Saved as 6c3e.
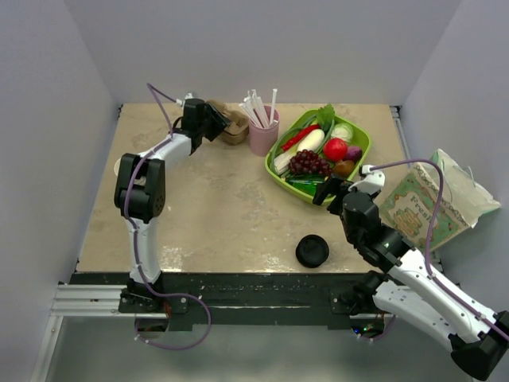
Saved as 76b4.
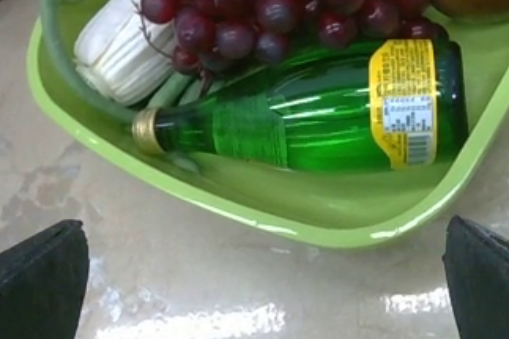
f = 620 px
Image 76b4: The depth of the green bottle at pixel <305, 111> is 31.8 centimetres.
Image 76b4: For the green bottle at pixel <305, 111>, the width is 6.1 centimetres.
